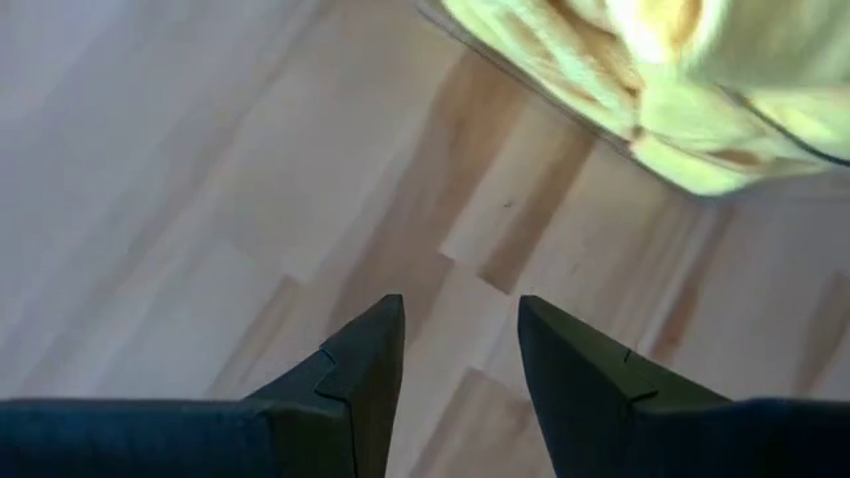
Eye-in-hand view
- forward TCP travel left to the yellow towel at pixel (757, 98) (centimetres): 7.4
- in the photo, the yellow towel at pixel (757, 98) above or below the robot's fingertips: above
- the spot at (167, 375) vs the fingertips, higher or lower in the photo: lower
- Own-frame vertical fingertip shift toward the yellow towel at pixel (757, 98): up
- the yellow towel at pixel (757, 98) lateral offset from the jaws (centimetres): right 11.4
